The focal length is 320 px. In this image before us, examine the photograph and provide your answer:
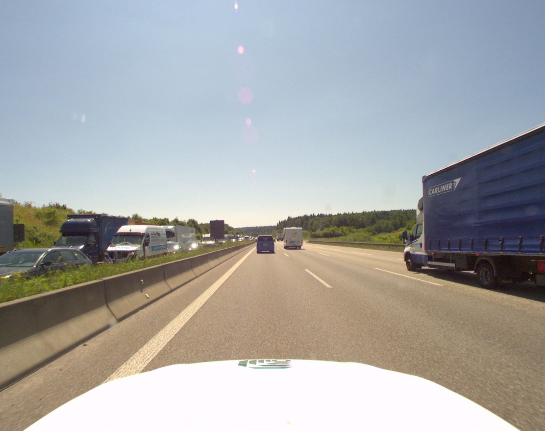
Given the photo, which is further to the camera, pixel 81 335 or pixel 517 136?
pixel 517 136

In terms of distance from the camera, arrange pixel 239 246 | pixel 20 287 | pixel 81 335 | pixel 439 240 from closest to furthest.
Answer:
1. pixel 20 287
2. pixel 81 335
3. pixel 439 240
4. pixel 239 246

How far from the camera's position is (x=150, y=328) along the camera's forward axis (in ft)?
17.0

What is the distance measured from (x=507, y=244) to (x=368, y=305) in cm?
449

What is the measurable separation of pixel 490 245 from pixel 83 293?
32.7 ft

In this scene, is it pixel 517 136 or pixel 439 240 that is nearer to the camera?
pixel 517 136

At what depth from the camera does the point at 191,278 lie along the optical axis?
1163 cm

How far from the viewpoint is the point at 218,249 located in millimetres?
20418

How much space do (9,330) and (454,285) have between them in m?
10.4

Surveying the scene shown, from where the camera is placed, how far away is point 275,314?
6.14 meters

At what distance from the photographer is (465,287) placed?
933cm

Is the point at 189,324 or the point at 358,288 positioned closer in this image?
the point at 189,324

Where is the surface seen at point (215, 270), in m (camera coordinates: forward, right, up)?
(14.87, -2.74, -2.58)

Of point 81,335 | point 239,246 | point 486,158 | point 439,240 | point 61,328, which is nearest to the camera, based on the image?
point 61,328

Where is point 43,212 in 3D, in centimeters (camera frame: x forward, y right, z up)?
(4517, -3309, 28)

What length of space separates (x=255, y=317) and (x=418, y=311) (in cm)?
324

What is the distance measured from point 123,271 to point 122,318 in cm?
121

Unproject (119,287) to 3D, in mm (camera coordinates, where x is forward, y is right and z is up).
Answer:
(6329, -3117, -1452)

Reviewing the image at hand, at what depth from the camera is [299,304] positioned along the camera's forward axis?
7.10m

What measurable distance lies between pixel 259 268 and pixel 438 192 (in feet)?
28.0

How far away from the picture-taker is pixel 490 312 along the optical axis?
6.24 metres

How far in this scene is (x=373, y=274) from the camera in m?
12.9

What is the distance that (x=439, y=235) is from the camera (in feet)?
38.9
